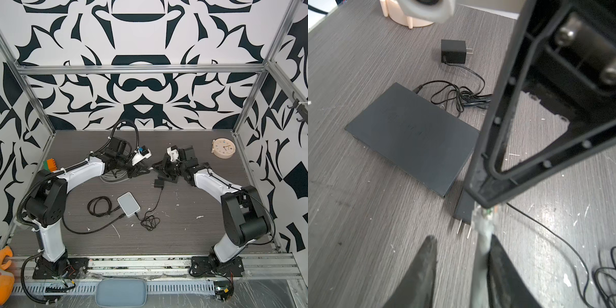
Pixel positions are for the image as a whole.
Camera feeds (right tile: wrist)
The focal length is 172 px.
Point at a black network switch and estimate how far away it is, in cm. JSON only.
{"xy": [413, 136], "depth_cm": 23.6}
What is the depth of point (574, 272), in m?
0.20
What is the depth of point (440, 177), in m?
0.21
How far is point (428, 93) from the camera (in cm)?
30.7
